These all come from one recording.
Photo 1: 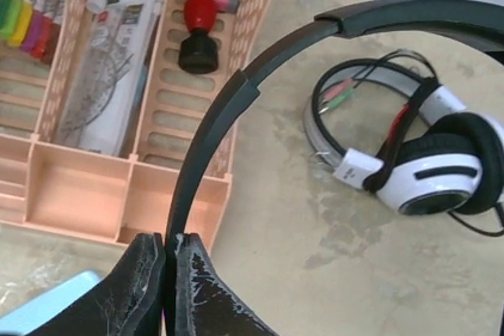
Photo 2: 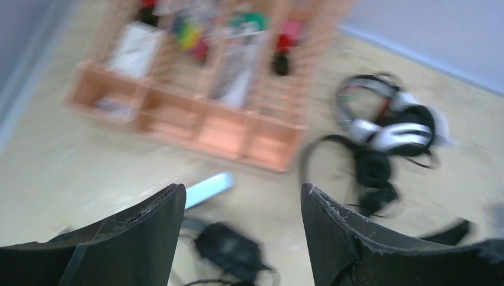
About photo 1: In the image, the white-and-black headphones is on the right.
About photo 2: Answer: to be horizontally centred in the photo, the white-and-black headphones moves left.
